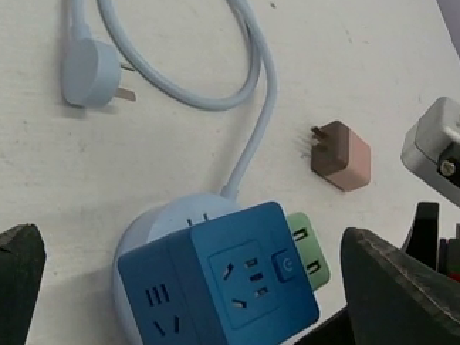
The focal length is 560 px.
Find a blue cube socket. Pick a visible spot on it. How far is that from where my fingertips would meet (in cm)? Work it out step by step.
Where the fingertips would meet: pixel (189, 240), depth ≈ 14.9 cm
Blue cube socket: pixel (217, 291), depth ≈ 22.3 cm
Forward = object depth - fingertip depth = 22.3 - 14.9 = 7.4 cm
Right of the fingertips ≈ 0.9 cm
Down from the fingertips ≈ 2.9 cm
Distance = √(forward² + right² + down²) = √(7.4² + 0.9² + 2.9²) = 8.0 cm
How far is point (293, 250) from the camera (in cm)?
25.4
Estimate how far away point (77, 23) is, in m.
0.331
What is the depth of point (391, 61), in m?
0.603
